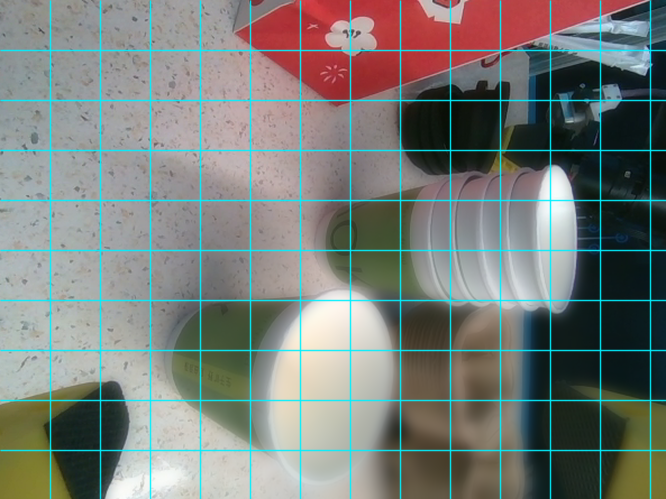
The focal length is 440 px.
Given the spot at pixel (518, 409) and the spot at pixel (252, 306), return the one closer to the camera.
Of the spot at pixel (518, 409) and the spot at pixel (252, 306), the lower depth value goes to the spot at pixel (252, 306).
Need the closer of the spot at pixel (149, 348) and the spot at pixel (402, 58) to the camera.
Between the spot at pixel (149, 348) and the spot at pixel (402, 58), the one closer to the camera is the spot at pixel (149, 348).
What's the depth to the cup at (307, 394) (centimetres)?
The cup at (307, 394) sits 24.6 centimetres from the camera.
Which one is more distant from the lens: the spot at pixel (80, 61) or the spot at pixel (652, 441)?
Of the spot at pixel (80, 61) and the spot at pixel (652, 441), the more remote from the camera is the spot at pixel (80, 61).
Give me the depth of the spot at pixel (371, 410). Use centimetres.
In this image, the depth of the spot at pixel (371, 410) is roughly 23.1 centimetres.
